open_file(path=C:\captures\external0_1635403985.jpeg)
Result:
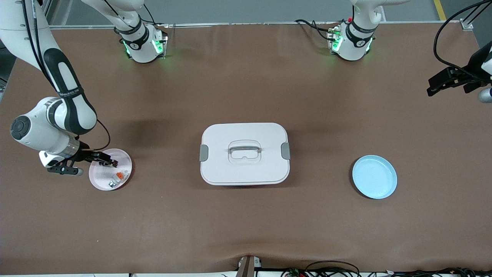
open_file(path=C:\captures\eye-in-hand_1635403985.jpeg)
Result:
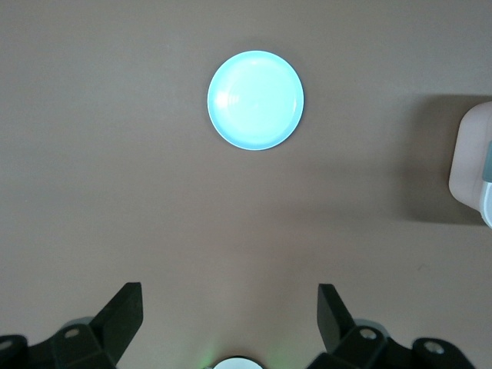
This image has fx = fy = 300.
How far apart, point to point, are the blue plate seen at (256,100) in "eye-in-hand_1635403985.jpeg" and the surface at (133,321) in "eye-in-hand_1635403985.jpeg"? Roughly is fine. I get 50 centimeters.
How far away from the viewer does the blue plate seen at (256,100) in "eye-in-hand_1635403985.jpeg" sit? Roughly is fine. It's about 58 centimeters away.
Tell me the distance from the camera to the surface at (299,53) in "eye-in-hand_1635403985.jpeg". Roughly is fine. Approximately 57 centimeters.
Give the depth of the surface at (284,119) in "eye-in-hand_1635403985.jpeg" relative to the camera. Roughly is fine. Estimated at 59 centimeters.
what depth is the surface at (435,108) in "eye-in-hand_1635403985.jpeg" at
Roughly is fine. The surface at (435,108) in "eye-in-hand_1635403985.jpeg" sits about 58 centimeters away.
